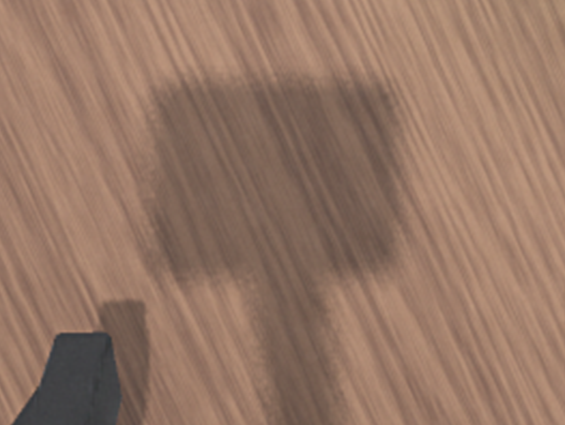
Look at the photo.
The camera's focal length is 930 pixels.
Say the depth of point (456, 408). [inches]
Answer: 8.0 in.
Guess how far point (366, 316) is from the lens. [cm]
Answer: About 20.2 cm.
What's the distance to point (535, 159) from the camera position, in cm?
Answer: I'd estimate 20.1 cm.
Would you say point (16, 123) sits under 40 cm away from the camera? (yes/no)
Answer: Yes.
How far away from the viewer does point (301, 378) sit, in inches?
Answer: Maybe 8.0 in.
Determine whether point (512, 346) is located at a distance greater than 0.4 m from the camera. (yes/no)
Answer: No.
